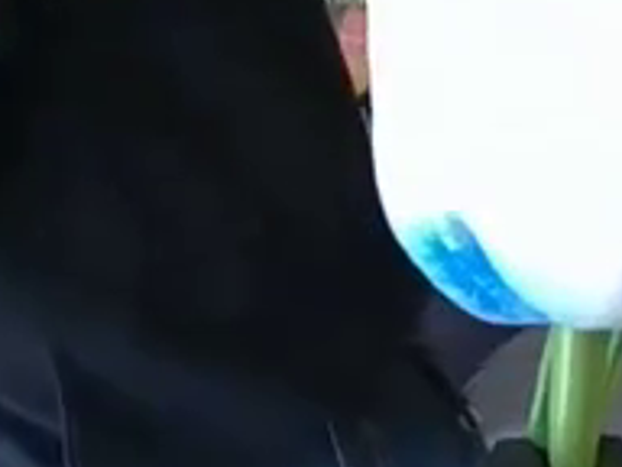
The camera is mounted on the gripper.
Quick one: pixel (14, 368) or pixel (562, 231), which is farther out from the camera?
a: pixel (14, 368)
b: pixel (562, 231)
a
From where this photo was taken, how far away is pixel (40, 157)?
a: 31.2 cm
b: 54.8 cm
b
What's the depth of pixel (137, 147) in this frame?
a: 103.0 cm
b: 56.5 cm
b
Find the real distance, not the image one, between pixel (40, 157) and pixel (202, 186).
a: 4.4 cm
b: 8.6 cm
b
